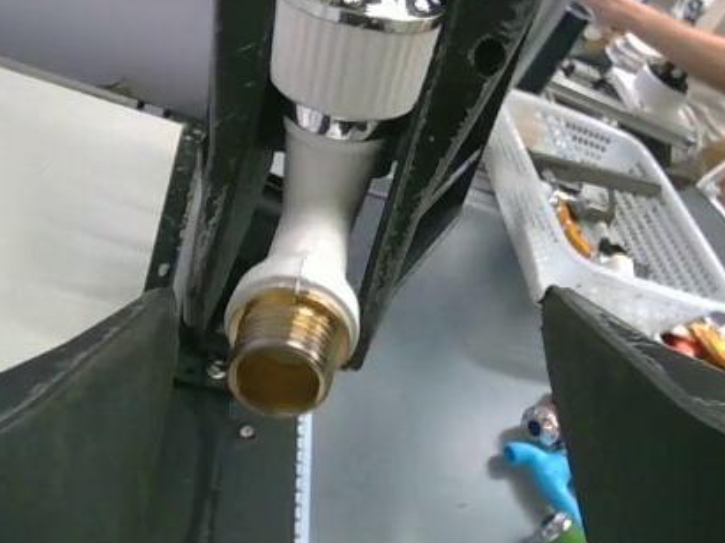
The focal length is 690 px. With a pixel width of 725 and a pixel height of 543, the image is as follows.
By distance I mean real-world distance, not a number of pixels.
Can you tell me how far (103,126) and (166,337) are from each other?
615mm

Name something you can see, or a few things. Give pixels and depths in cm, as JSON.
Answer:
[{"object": "white basket", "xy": [628, 219], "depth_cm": 94.6}, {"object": "faucet", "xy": [320, 191], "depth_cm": 16.9}]

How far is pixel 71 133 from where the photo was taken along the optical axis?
2.204 ft

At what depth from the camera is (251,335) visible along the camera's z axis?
0.446ft

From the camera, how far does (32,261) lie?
557 millimetres

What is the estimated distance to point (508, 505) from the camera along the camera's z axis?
1.942 ft

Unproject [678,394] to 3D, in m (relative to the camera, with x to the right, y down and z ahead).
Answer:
(0.041, 0.016, 0.089)

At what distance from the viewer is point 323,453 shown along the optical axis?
21.70 inches

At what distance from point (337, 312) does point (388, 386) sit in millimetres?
489

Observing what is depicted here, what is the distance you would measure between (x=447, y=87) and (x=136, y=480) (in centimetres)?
11.3

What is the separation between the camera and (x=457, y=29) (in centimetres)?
16.9

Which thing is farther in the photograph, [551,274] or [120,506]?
[551,274]

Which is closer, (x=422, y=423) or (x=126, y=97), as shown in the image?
(x=422, y=423)

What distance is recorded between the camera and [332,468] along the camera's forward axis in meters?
0.55

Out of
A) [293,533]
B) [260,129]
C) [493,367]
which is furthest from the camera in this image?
[493,367]

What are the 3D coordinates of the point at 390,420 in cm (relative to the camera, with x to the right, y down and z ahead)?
(2.4, 12.7, 60.1)

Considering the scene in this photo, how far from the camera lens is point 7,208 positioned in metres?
0.58

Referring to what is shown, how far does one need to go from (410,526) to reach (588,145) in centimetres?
66.2
